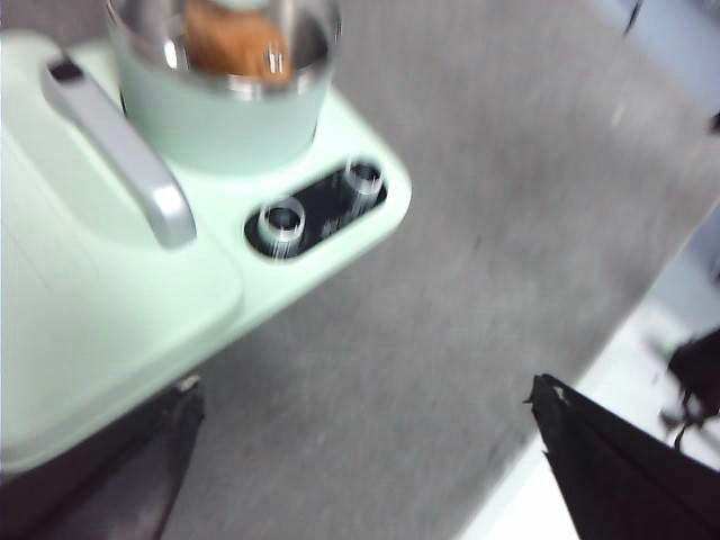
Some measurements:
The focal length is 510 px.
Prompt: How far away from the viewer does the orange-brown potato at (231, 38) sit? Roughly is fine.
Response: about 347 mm

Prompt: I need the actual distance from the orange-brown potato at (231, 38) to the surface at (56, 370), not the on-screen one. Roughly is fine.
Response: about 234 mm

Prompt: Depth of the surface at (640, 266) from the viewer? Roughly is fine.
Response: about 559 mm

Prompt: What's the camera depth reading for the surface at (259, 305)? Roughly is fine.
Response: about 351 mm

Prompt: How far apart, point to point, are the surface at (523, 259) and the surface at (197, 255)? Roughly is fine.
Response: about 328 mm

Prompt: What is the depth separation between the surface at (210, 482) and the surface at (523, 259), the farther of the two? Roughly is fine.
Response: about 176 mm

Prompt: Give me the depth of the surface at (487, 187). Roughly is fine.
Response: about 551 mm

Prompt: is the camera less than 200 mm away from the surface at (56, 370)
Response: no

